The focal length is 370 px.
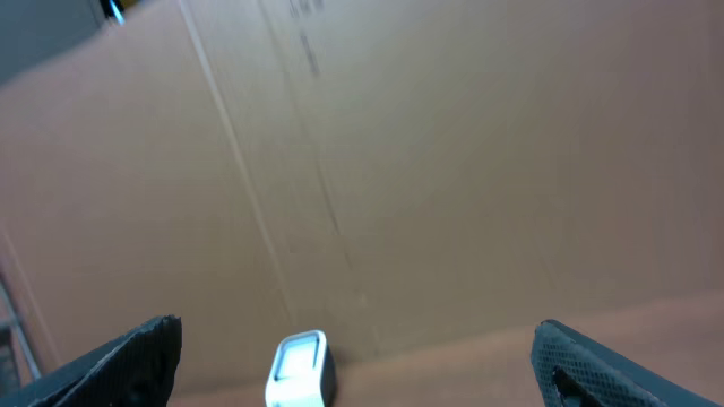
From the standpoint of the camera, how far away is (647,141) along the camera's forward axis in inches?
21.36

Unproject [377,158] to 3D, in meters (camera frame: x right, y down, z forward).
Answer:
(0.032, -0.074, 0.629)

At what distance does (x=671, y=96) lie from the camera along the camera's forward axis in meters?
0.527

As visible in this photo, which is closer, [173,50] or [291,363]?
[291,363]

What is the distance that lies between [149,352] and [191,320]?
2.512 ft

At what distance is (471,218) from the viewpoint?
0.611 meters

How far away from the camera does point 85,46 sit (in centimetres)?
71.9

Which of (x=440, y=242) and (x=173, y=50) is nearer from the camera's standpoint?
(x=440, y=242)

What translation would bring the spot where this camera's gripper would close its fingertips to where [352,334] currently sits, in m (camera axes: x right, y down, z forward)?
(-0.012, 0.211, 0.588)

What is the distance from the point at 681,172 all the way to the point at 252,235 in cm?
70.9

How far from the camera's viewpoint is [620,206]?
56.2 centimetres

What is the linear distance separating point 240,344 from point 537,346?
747mm

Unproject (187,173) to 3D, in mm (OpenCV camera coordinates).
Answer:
(-333, -56, 710)

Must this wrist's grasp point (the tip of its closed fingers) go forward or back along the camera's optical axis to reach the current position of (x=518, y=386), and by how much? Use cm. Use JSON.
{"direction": "forward", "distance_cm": 37.9}

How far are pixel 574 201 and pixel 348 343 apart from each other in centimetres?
45.9

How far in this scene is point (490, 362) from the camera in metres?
0.545

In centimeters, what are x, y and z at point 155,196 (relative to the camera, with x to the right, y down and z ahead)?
(-40.8, -1.2, 73.2)

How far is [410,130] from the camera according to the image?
61.1 cm

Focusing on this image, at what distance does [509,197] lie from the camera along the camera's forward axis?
59.4cm

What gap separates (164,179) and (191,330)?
0.317 metres

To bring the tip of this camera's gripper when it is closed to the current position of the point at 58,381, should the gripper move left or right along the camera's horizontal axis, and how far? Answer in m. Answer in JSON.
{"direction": "left", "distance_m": 0.050}

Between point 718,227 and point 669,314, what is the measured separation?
157 millimetres

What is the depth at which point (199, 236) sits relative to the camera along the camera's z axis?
724 millimetres

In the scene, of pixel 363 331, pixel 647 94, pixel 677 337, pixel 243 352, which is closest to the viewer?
pixel 677 337

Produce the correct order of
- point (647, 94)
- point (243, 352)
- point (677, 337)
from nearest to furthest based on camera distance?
1. point (677, 337)
2. point (647, 94)
3. point (243, 352)

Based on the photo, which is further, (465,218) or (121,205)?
(121,205)

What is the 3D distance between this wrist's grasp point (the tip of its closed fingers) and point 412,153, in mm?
542
